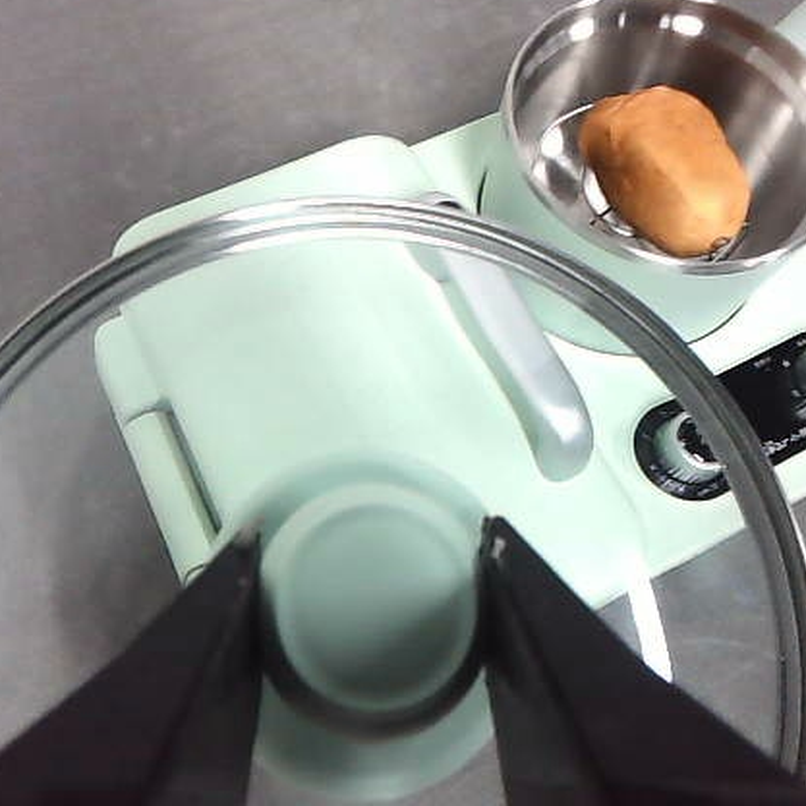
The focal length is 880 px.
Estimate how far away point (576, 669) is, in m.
0.083
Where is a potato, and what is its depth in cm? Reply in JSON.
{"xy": [660, 157], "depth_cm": 39.7}
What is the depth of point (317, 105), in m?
0.573
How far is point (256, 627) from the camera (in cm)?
10.9
